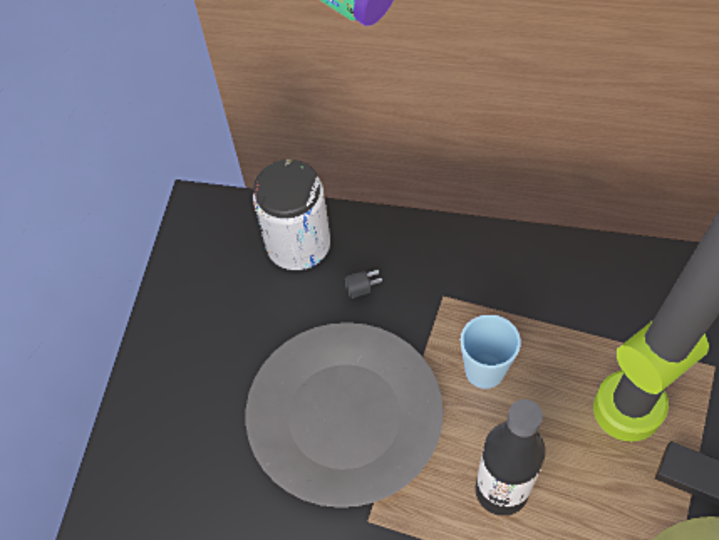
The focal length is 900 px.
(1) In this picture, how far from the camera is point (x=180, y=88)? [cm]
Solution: approx. 216.6 centimetres
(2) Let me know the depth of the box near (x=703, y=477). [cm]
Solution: approx. 98.2 centimetres
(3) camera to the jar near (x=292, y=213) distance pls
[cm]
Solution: approx. 106.0 centimetres
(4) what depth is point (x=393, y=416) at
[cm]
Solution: approx. 105.3 centimetres
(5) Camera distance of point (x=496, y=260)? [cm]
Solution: approx. 116.0 centimetres
